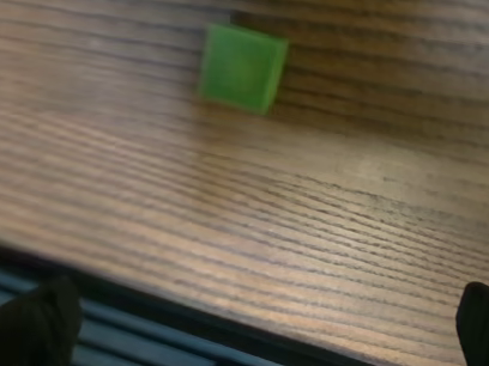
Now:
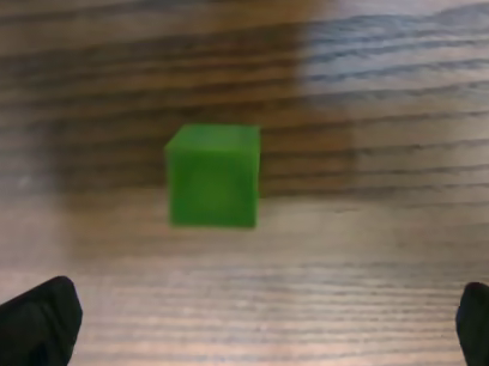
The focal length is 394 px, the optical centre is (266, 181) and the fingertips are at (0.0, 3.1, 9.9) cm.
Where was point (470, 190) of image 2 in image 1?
[457, 145]
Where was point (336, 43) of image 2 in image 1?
out of view
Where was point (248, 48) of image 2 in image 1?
out of view
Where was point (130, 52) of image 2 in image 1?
out of view
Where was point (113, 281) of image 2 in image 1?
[141, 148]
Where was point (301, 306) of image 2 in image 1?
[287, 214]
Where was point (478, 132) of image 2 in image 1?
[475, 92]
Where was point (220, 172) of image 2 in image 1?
[247, 57]
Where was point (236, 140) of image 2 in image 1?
[267, 38]
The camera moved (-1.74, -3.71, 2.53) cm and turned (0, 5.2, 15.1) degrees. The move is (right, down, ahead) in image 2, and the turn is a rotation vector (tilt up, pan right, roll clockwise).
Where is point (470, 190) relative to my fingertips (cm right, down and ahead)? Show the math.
In image 1: (457, 145)
Lens distortion: small
Without the rotation = (457, 145) rotated by (0, -5.2, -15.1) degrees = (400, 104)
Disparity in y = 104 − 190 = -86 px
Pixels from centre = 104 − 181 = -77 px
Depth = (focal length × move down − pixels from centre × move ahead) ÷ disparity = (394 × (-3.71) − (-77) × 2.53) ÷ (-86) = (-1461.74 − (-194.81)) ÷ (-86) = -1266.93 ÷ (-86) = 14.7 cm
Right of the camera = (x − centre x) × depth ÷ focal length = (470 − 266) × 14.7 ÷ 394 = 7.6 cm
Down from the camera = (y − centre y) × depth ÷ focal length = (190 − 181) × 14.7 ÷ 394 = 0.3 cm
Offset = (right, down, depth) − fingertips = (7.6, 0.3, 14.7) − (0.0, 3.1, 9.9) = (7.6, -2.8, 4.8) cm
Between the fingers? no
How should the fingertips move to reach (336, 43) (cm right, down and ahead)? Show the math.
In image 1: out of view, so can't triangulate
Estimated depth ≈ 12.5 cm
Right of the camera = (x − centre x) × depth ÷ focal length = (336 − 266) × 12.5 ÷ 394 = 2.2 cm
Down from the camera = (y − centre y) × depth ÷ focal length = (43 − 181) × 12.5 ÷ 394 = -4.4 cm
Offset = (right, down, depth) − fingertips = (2.2, -4.4, 12.5) − (0.0, 3.1, 9.9) = (2.2, -7.5, 2.6) cm
Between the fingers? no
